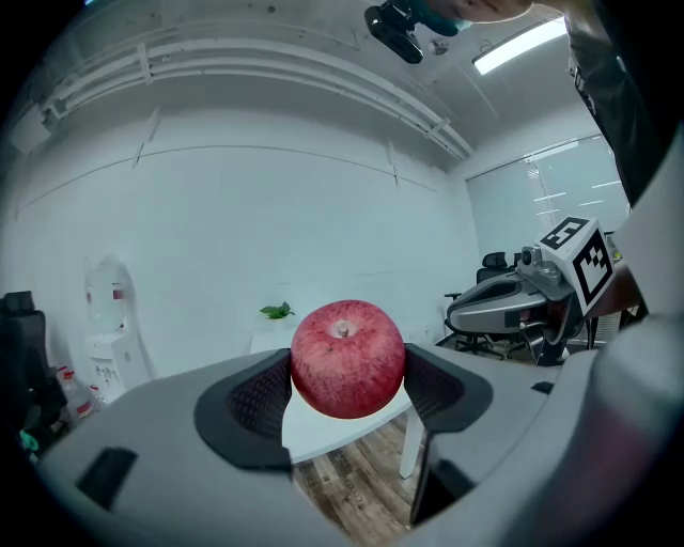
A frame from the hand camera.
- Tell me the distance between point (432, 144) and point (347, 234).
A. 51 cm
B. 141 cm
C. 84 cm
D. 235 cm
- D
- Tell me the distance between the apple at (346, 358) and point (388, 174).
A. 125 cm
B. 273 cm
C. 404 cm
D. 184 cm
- D
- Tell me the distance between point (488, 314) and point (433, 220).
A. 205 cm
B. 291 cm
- A
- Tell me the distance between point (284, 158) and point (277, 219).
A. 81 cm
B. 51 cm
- B
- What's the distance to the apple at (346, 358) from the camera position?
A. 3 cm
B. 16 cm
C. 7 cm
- C
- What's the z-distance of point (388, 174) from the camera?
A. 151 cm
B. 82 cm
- A
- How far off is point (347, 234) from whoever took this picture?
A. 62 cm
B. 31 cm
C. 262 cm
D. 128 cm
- D
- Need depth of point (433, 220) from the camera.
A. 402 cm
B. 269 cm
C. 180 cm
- C
